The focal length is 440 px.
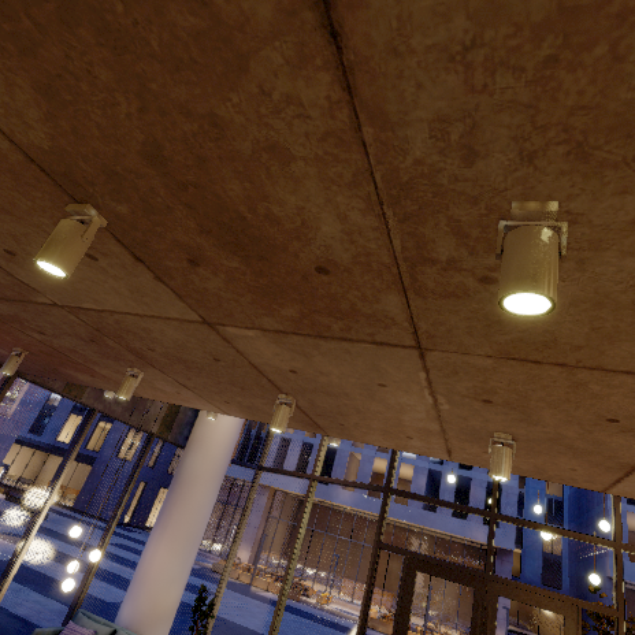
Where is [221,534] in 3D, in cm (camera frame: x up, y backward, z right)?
(-2023, -4190, -892)

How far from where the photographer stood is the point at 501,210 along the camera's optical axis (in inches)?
55.6

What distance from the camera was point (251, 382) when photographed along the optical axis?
426 cm

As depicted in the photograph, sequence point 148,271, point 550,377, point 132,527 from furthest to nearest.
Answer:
point 132,527
point 148,271
point 550,377

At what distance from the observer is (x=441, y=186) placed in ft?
4.59

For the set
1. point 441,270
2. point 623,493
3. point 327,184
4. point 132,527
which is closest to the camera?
point 327,184

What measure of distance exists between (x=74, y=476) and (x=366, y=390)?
5673cm

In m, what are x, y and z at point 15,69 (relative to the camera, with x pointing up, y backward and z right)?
(0.83, -1.48, -1.00)

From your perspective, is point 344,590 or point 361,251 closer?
point 361,251

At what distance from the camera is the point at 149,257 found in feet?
8.08

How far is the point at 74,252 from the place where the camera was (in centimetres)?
207

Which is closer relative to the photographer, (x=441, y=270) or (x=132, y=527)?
(x=441, y=270)

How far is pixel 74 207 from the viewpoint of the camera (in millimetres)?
2145

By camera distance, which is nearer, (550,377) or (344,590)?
(550,377)

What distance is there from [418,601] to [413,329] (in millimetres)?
39565

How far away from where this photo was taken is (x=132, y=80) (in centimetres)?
138

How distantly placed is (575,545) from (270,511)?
25.5m

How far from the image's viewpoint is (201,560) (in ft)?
106

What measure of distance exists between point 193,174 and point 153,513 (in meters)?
50.3

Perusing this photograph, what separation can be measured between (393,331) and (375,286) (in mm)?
462

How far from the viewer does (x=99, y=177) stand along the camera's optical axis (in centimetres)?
191

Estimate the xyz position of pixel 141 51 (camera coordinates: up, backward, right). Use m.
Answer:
(0.77, -1.27, -0.51)

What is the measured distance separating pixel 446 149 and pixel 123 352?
414 centimetres
